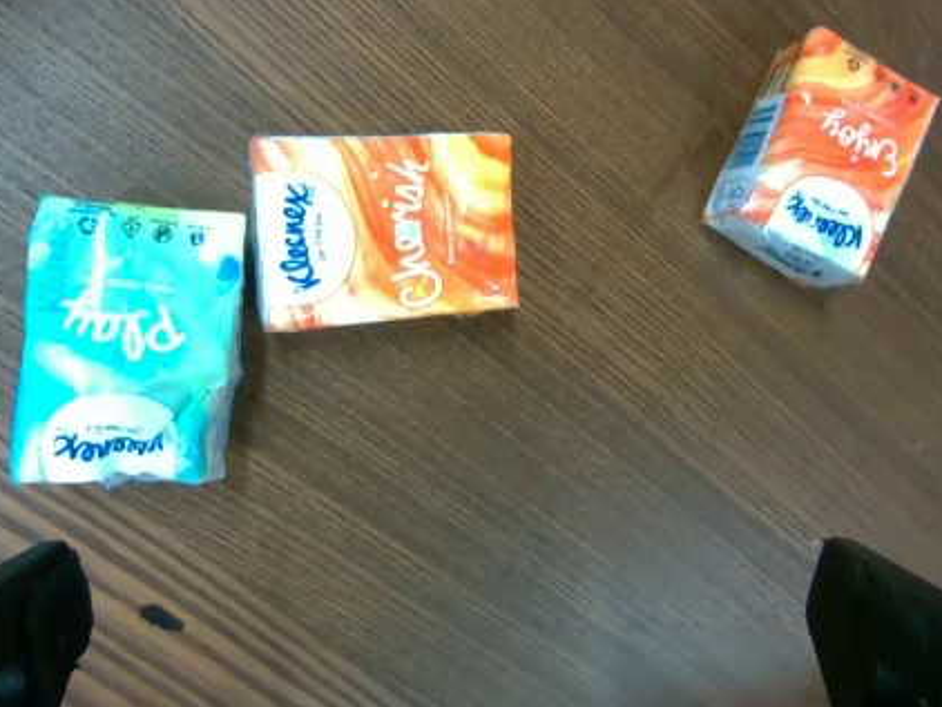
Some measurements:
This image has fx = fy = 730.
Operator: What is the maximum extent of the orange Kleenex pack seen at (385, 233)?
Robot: 7.0 centimeters.
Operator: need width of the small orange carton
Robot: 5.6 centimeters.
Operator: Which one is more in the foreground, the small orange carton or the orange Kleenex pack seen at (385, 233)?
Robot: The orange Kleenex pack.
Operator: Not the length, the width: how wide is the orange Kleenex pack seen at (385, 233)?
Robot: 5.0 centimeters.
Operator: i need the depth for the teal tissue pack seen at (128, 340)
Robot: 17.3 centimeters.
